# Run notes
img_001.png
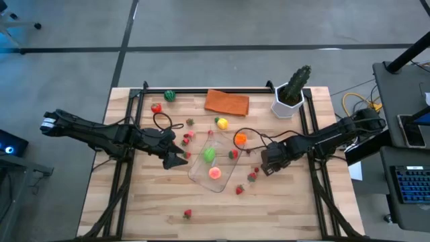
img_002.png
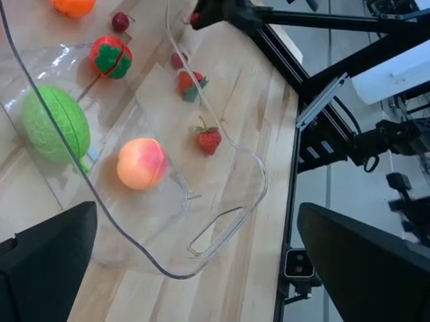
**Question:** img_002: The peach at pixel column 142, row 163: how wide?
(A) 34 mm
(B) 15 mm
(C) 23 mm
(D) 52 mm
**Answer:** D

